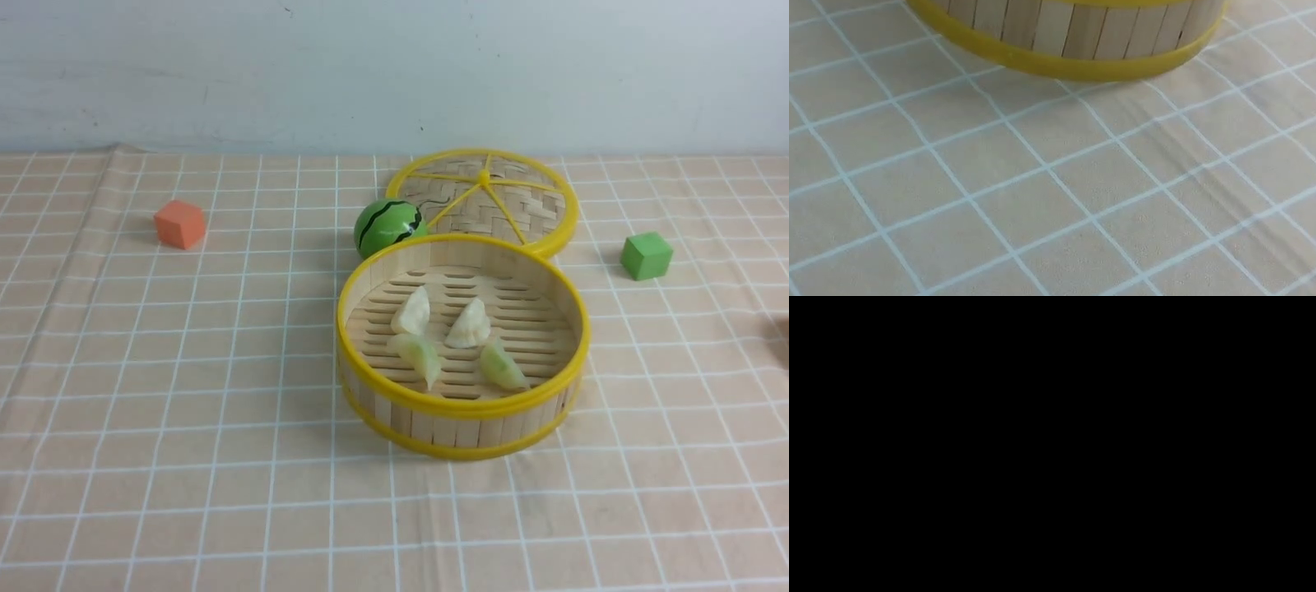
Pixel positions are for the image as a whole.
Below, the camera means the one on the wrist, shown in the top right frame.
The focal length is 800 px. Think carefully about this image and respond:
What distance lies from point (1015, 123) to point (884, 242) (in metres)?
0.11

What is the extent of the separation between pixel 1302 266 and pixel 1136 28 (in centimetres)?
15.7

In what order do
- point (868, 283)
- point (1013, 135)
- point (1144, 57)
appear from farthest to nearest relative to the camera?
point (1144, 57), point (1013, 135), point (868, 283)

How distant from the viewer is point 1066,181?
414 millimetres

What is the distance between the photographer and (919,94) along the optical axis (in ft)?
1.44

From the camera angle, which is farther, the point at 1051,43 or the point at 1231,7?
the point at 1231,7

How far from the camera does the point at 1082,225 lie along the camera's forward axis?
0.39 m

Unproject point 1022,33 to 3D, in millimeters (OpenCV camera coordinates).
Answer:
(-17, -64, 454)

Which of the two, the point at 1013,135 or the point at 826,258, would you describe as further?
the point at 1013,135

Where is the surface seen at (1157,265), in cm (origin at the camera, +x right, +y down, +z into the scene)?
(5.0, 5.6, 38.4)

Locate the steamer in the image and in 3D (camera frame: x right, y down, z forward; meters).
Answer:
(1072, 24), at (0.011, -0.068, 0.446)

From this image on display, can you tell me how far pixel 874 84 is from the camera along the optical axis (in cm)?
43.8

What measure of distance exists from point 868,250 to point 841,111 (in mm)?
95

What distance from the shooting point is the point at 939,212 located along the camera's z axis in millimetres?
382

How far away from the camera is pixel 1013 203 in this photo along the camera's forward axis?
0.40 meters

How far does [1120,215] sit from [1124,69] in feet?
0.35

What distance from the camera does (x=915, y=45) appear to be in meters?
0.47

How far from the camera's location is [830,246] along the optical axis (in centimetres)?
35.5
